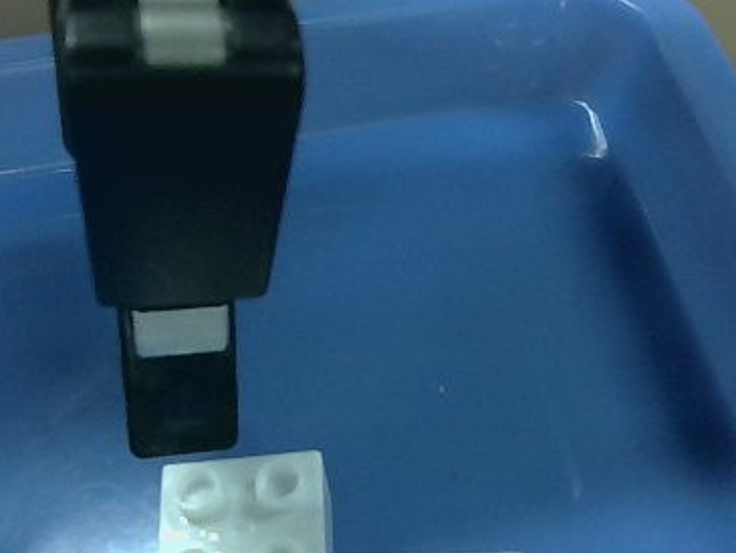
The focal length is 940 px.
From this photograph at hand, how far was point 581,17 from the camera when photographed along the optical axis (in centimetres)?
26.0

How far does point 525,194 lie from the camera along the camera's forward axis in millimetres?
252

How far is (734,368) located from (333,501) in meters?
0.092

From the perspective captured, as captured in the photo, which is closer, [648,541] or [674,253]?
[648,541]

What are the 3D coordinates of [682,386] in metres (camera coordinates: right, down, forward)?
(0.071, 0.025, 0.212)

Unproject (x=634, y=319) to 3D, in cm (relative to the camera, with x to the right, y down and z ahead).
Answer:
(6.4, 1.0, 22.4)

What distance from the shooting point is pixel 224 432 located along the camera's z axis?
18.6 centimetres

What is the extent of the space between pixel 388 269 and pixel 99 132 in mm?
135

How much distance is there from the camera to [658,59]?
24.0cm

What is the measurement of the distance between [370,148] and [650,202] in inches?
3.07

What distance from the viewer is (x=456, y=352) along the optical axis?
0.222 meters

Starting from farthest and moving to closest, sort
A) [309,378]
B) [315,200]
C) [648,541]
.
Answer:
[315,200] > [309,378] > [648,541]

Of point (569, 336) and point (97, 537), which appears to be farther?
point (569, 336)

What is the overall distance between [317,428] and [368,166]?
0.273 feet

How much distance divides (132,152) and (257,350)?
0.387ft

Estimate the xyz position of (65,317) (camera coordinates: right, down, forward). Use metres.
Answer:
(-0.077, 0.011, 0.237)

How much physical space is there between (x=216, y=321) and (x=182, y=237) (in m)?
0.034

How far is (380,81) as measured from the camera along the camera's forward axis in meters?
0.267

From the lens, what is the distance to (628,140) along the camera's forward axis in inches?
9.91

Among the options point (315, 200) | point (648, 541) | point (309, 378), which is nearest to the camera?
point (648, 541)

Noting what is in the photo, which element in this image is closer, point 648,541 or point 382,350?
point 648,541

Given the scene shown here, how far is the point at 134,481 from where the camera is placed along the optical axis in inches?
8.15

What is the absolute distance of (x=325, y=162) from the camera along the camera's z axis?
0.264 meters
